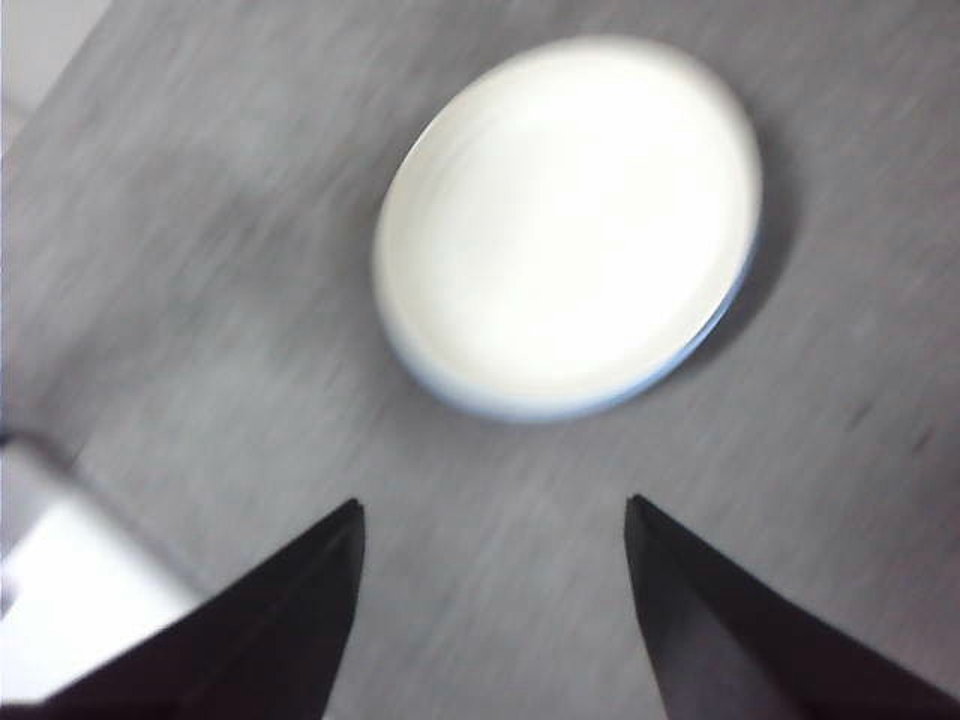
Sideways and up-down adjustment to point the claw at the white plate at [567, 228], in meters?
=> Relative to where the gripper currently aims, the white plate lies 0.041 m right and 0.005 m up.
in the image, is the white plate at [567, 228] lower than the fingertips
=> No.
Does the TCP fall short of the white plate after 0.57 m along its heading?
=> no
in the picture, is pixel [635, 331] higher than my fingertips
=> Yes.
